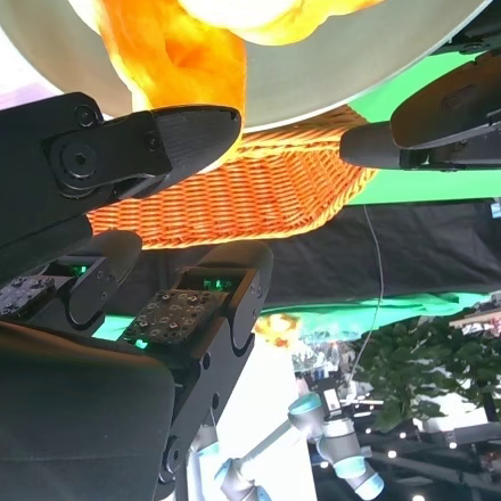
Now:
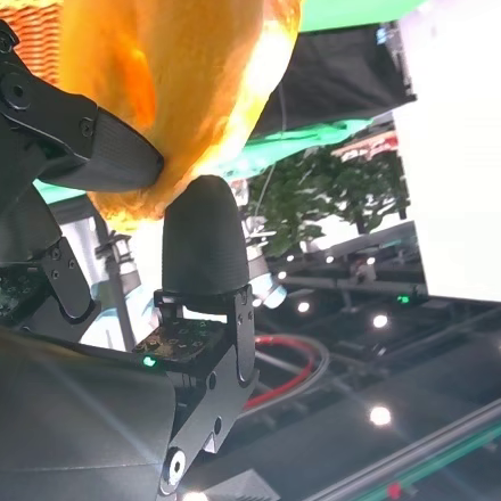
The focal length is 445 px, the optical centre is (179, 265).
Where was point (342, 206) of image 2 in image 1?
[465, 384]
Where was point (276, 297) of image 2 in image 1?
[371, 487]
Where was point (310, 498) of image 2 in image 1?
out of view
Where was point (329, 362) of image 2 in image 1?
out of view
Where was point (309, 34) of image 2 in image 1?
[410, 205]
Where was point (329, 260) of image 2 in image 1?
[452, 445]
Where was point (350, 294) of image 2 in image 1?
[481, 495]
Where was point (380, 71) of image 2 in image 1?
[497, 245]
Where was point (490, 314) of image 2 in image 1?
out of view
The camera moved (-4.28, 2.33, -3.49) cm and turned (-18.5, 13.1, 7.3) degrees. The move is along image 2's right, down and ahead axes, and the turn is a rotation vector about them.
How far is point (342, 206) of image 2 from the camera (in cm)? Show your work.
Match in image 1: (465, 384)
Lens distortion: small
With the camera's turn undone = (465, 384) rotated by (18.5, -13.1, -7.3) degrees = (336, 206)
Disparity in x = 336 - 342 = -6 px, too small to triangulate
Depth by eye: about 422.8 cm
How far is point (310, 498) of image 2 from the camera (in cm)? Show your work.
Match in image 1: out of view, so can't triangulate
Depth by eye: about 274.4 cm
